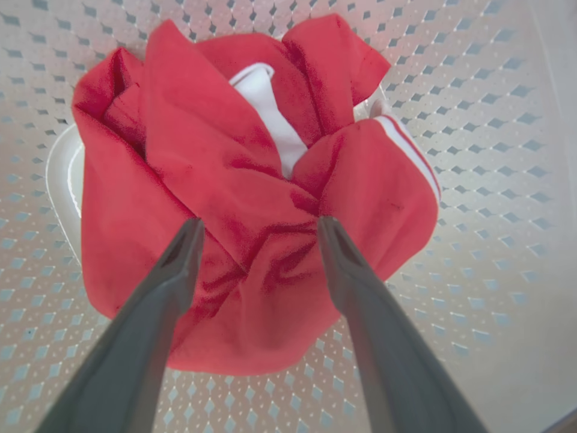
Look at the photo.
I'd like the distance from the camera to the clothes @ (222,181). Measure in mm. 145 mm, roughly.
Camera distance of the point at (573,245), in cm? Close to 14.1 cm.
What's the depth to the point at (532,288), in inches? I'd estimate 6.1 in.
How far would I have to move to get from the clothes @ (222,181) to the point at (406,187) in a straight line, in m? Best guess: 0.095 m.
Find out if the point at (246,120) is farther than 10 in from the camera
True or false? False
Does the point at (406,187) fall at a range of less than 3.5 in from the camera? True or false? False
